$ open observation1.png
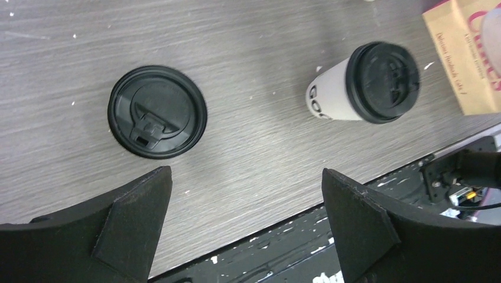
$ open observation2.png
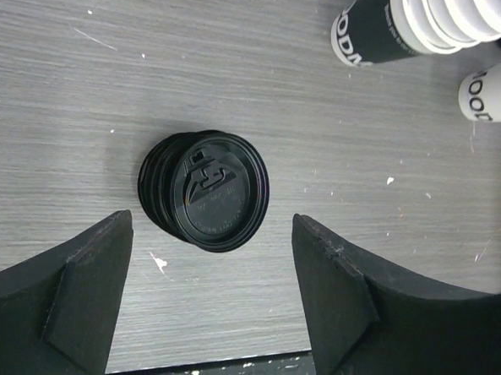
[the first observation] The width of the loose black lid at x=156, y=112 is 9.3 cm.
